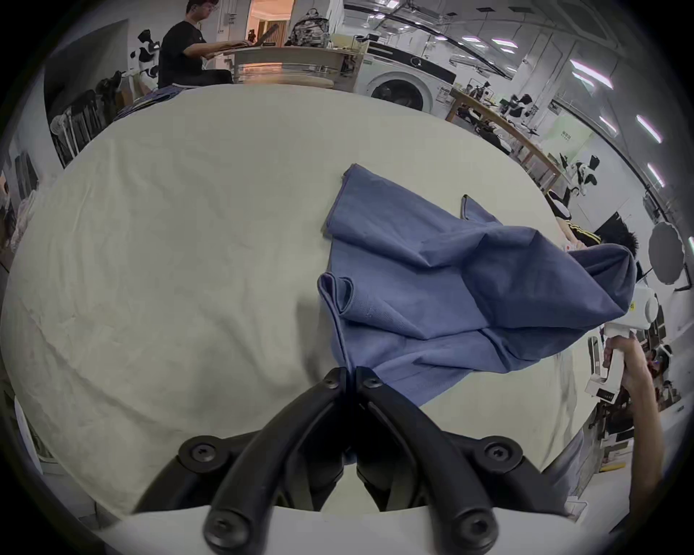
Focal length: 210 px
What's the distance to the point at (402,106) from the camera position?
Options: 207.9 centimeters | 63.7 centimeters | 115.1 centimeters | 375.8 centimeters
63.7 centimeters
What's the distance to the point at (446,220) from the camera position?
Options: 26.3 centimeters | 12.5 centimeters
26.3 centimeters
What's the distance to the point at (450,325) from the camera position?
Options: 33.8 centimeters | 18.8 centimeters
18.8 centimeters
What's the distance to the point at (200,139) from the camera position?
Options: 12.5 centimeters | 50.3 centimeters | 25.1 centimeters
25.1 centimeters
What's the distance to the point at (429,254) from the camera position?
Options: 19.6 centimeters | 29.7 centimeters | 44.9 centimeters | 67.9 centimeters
19.6 centimeters
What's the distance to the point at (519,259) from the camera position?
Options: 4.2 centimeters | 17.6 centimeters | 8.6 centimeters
17.6 centimeters
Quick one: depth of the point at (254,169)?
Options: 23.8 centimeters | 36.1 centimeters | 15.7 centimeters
23.8 centimeters
